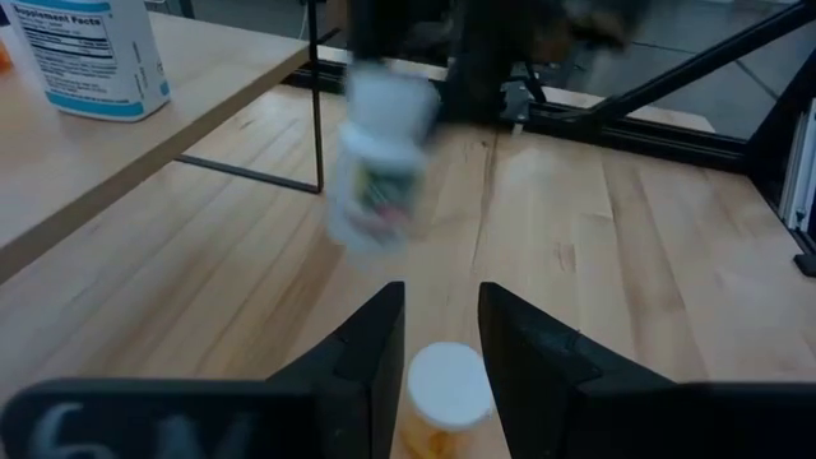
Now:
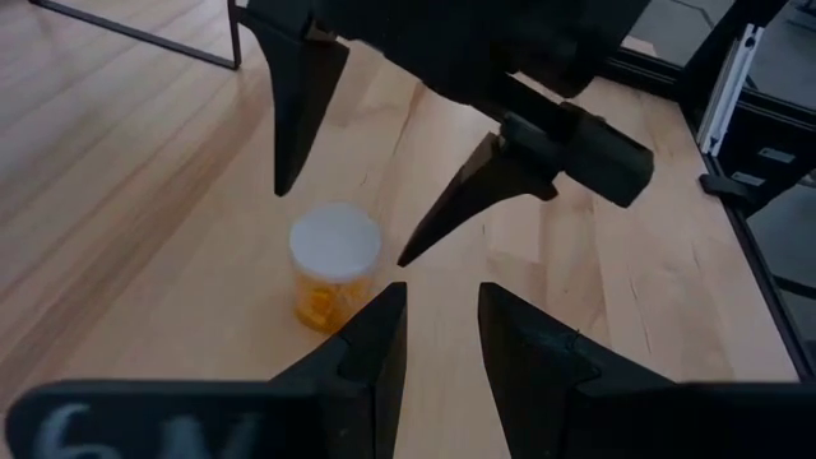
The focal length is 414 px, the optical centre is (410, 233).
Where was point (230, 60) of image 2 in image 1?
[313, 185]
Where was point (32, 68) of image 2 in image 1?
[155, 211]
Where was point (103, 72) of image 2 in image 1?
[210, 207]
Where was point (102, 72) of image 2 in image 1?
[209, 207]
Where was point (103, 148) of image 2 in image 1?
[215, 281]
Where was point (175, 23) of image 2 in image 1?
[262, 156]
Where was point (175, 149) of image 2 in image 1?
[275, 277]
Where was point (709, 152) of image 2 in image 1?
[797, 227]
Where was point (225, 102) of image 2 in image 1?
[314, 225]
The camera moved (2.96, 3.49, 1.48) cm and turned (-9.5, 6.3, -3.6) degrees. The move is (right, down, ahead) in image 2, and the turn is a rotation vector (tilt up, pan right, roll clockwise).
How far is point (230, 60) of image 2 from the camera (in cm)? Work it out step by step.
Match in image 1: (313, 185)
Lens distortion: small
Without the rotation = (313, 185) rotated by (9.5, -6.3, 3.6) degrees = (265, 103)
Disparity in y = 103 - 60 = 43 px
Pixels from centre = 103 - 233 = -130 px
Depth = (focal length × move down - pixels from centre × move ahead) / disparity = (414 × 3.49 - (-130) × 1.48) / 43 = (1444.86 - (-192.4)) / 43 = 1637.26 / 43 = 38.1 cm
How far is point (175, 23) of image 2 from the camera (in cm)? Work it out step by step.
Match in image 1: (262, 156)
Lens distortion: small
Without the rotation = (262, 156) rotated by (9.5, -6.3, 3.6) degrees = (207, 64)
Disparity in y = 64 - 23 = 41 px
Pixels from centre = 64 - 233 = -169 px
Depth = (focal length × move down - pixels from centre × move ahead) / disparity = (414 × 3.49 - (-169) × 1.48) / 41 = (1444.86 - (-250.12)) / 41 = 1694.98 / 41 = 41.3 cm
